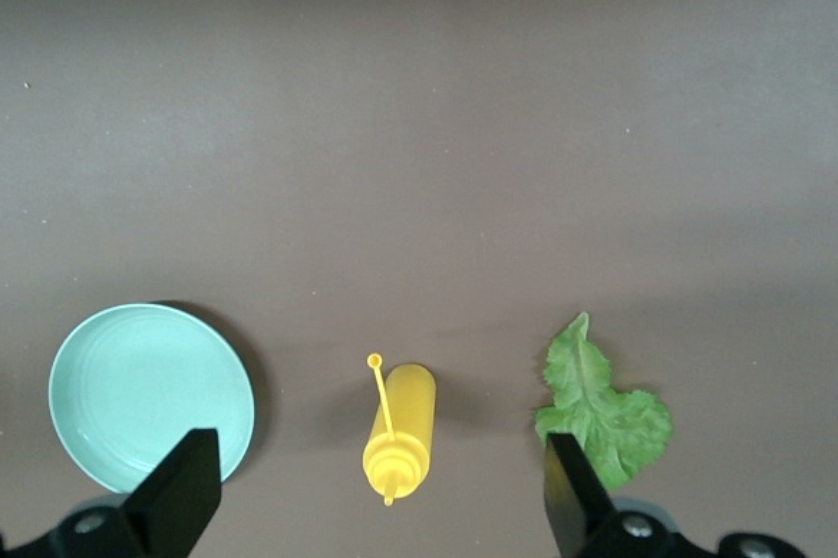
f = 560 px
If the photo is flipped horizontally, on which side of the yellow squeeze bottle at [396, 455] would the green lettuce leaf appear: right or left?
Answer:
left
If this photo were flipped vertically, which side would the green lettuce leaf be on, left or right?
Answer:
right
